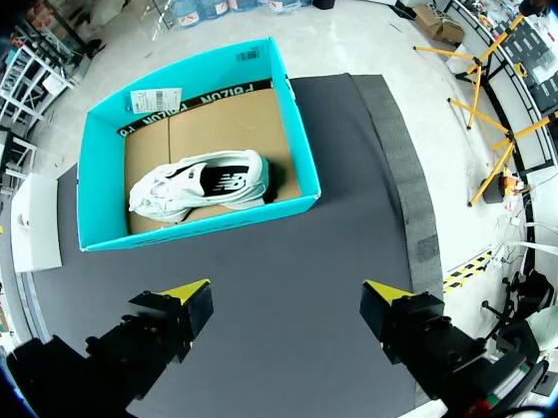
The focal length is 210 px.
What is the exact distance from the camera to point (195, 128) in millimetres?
406

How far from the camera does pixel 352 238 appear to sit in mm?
375

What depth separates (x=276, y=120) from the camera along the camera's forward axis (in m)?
0.400

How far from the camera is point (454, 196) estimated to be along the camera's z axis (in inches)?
44.55

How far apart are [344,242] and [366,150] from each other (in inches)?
7.65

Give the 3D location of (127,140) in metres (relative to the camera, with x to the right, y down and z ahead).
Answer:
(-0.385, -0.172, 0.407)

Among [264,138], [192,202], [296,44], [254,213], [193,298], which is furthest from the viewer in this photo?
[296,44]

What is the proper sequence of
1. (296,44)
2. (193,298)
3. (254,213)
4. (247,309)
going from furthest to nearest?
1. (296,44)
2. (247,309)
3. (254,213)
4. (193,298)

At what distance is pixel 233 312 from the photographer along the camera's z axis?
36.7 cm

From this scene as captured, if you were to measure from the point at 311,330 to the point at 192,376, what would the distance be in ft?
1.046

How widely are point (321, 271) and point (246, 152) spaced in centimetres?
24.8

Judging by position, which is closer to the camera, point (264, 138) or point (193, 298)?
point (193, 298)

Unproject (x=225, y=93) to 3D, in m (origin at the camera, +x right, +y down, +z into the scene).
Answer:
(-0.117, -0.247, 0.390)

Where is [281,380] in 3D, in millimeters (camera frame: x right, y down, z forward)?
(2, 375, 345)

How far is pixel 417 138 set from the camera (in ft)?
3.917

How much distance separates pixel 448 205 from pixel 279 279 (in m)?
1.424

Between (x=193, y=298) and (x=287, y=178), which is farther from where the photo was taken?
(x=287, y=178)

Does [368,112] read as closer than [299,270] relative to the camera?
No

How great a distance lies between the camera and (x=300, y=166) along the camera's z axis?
30.6 cm

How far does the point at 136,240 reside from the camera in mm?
261

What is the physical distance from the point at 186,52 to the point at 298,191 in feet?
6.377

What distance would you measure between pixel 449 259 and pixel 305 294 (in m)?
1.369

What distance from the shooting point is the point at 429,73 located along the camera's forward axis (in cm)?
125.4
